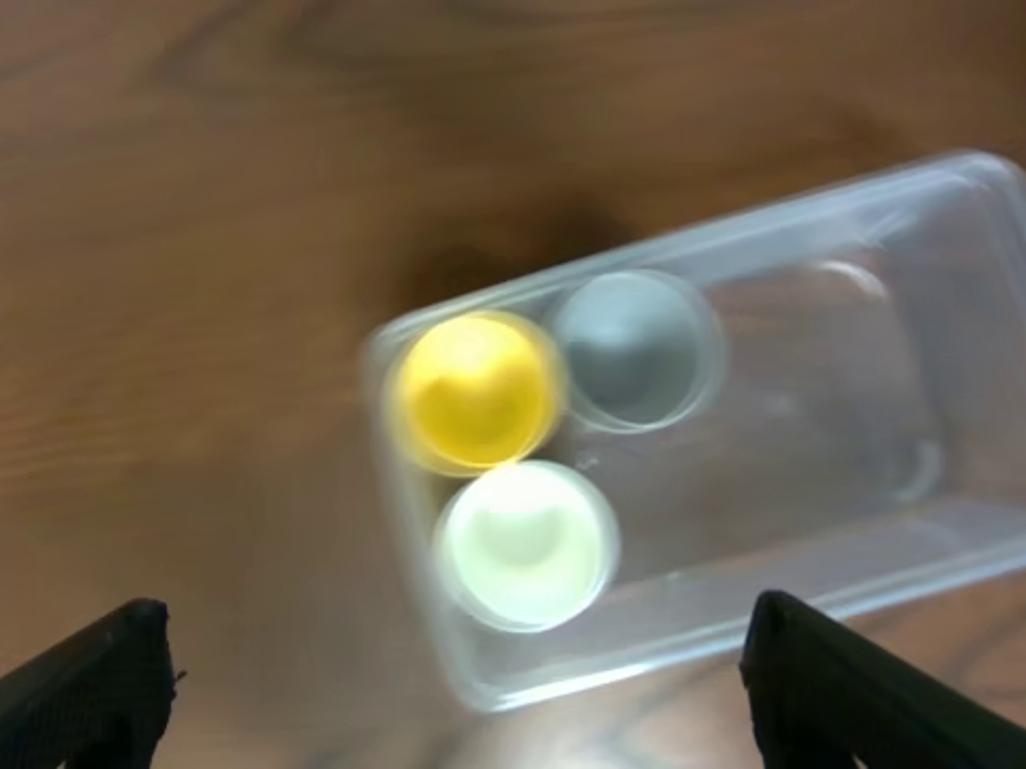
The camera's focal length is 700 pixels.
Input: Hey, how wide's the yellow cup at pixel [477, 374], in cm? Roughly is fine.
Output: I'd put it at 8 cm.
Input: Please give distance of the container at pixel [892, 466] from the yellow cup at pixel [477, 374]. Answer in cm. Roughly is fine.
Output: I'd say 26 cm.
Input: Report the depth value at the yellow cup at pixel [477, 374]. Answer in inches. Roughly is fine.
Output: It's roughly 14 in from the lens.
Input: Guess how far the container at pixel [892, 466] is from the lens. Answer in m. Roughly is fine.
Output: About 0.41 m.
